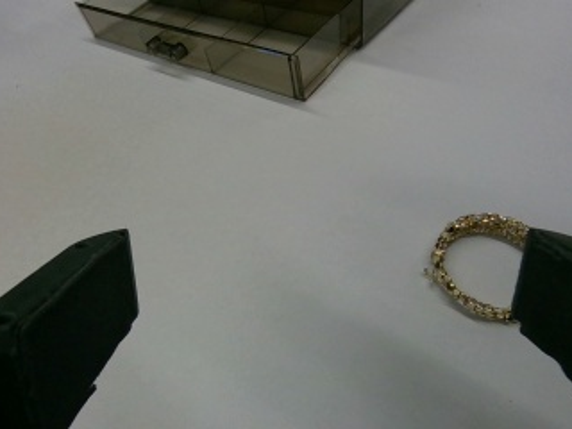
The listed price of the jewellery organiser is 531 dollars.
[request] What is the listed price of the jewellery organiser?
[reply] 531 dollars
[request] Which is at a greater distance from the camera, the drawer @ (215, 40) or the spot at (106, 412)?
[reply] drawer @ (215, 40)
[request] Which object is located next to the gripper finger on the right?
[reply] The bracelet
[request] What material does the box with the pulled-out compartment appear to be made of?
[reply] It appears to be made of transparent plastic.
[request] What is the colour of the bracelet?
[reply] The bracelet is gold.
